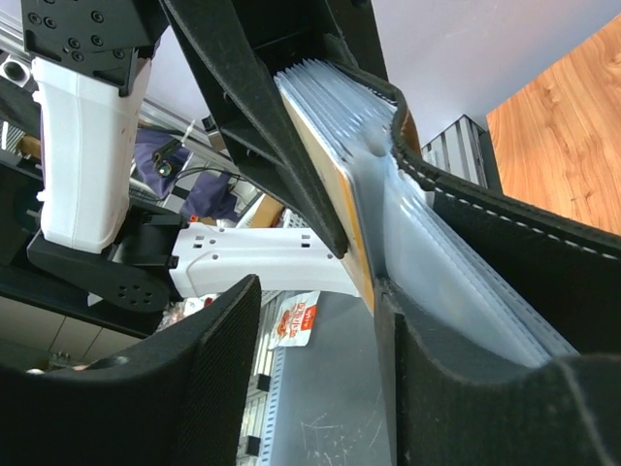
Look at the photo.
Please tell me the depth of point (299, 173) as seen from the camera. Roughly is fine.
around 14 centimetres
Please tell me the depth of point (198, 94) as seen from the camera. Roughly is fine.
around 65 centimetres
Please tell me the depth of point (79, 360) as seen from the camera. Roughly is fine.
around 403 centimetres
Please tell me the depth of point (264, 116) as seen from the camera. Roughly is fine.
around 14 centimetres
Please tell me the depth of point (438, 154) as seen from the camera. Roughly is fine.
around 65 centimetres
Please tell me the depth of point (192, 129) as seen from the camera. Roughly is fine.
around 69 centimetres
